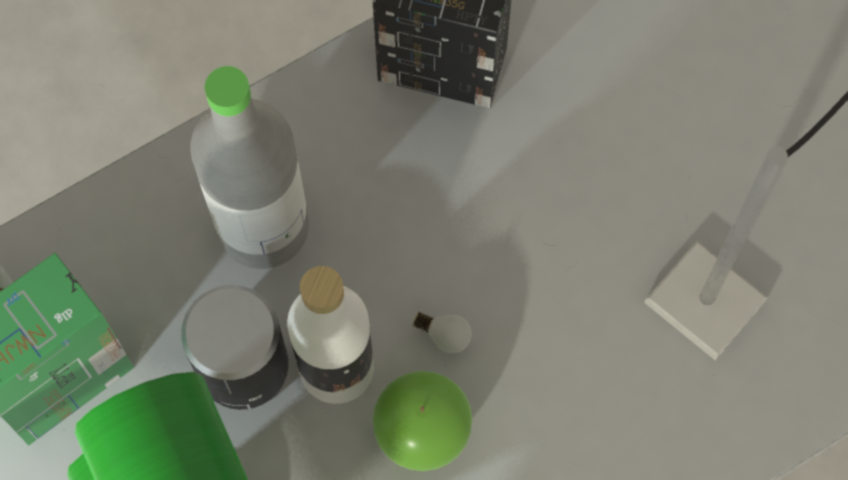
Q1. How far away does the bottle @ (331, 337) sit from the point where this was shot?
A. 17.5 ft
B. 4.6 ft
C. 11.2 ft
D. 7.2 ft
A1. B. 4.6 ft

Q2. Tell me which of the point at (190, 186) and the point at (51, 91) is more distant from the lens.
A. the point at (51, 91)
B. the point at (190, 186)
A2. A. the point at (51, 91)

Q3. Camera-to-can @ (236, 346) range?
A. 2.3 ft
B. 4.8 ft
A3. B. 4.8 ft

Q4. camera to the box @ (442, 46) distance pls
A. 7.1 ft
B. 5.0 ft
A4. B. 5.0 ft

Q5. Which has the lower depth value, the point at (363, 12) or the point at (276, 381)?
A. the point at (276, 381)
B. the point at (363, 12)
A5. A. the point at (276, 381)

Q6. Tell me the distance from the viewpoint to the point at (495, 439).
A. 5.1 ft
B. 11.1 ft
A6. A. 5.1 ft

